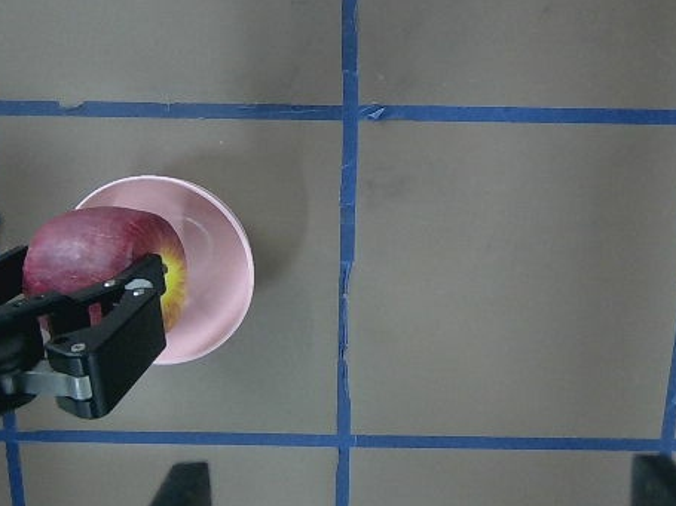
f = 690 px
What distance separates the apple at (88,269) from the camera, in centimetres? Close to 32.6 cm.
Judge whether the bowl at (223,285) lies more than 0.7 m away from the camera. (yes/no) No
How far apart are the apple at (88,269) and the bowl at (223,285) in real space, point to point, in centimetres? Estimated: 13.8 cm.
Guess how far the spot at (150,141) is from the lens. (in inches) Its depth is about 17.9 in.
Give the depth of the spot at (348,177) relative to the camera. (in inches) It's 17.9 in away.
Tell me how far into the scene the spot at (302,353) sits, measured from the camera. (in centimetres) Looks like 48.9 cm.
